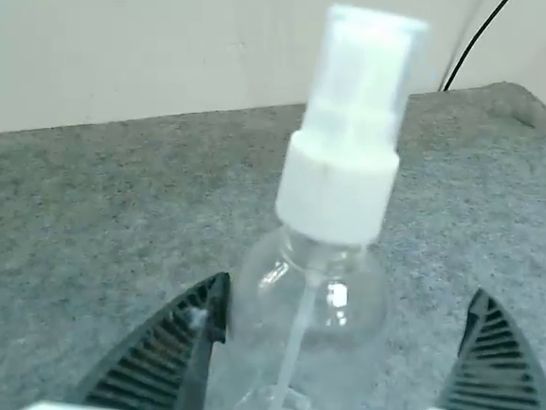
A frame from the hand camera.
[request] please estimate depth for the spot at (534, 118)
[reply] 37.7 cm.
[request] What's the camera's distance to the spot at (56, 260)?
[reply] Close to 21.6 cm.
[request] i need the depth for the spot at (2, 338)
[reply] Around 18.1 cm.
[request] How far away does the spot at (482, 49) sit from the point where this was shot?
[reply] Maybe 40.1 cm.
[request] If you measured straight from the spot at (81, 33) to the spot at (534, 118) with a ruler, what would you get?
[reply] Roughly 37.1 cm in a straight line.
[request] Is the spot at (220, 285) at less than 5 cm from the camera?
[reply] no
